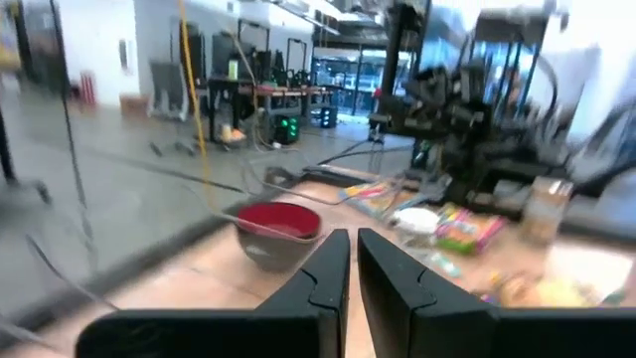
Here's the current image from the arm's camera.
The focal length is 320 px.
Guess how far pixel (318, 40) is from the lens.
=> Pixel (318, 40) sits about 509.0 centimeters away.
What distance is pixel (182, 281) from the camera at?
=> That's 38.2 centimeters.
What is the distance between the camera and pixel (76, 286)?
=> Close to 32.1 centimeters.
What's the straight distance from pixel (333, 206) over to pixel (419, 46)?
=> Looks like 64.7 centimeters.
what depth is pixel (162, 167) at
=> I'd say 337.4 centimeters.
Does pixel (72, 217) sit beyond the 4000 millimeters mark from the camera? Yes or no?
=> no
